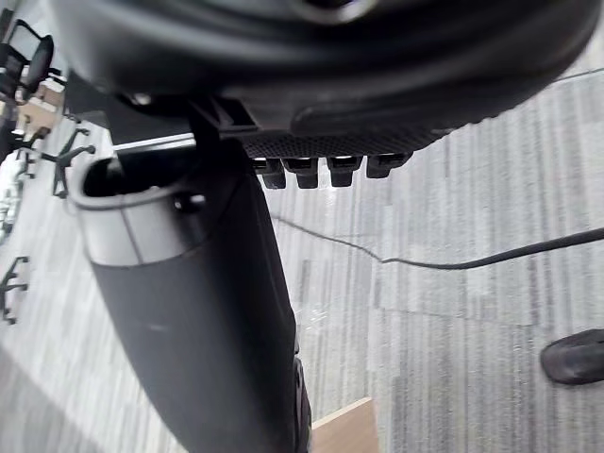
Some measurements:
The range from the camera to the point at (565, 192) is 52cm.
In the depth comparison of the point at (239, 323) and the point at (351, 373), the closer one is the point at (239, 323).
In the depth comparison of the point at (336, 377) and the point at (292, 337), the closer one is the point at (292, 337).
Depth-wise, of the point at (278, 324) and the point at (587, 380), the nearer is the point at (278, 324).
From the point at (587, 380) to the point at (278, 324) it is 62cm.
